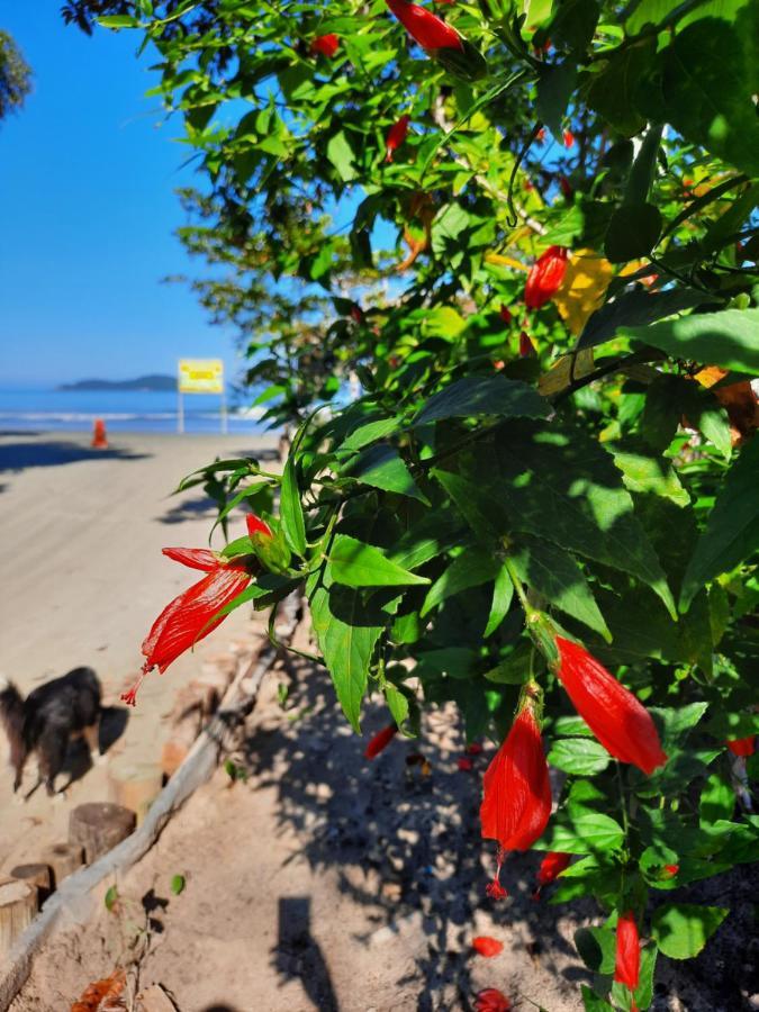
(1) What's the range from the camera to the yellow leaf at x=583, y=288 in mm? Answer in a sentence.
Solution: It's about 563 millimetres away.
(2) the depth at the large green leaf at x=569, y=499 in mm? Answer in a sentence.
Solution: It's about 310 millimetres away.
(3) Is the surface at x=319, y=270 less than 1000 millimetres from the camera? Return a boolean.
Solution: True
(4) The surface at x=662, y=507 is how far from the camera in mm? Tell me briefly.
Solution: About 381 millimetres.
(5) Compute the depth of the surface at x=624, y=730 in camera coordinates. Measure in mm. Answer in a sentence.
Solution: It's about 310 millimetres away.
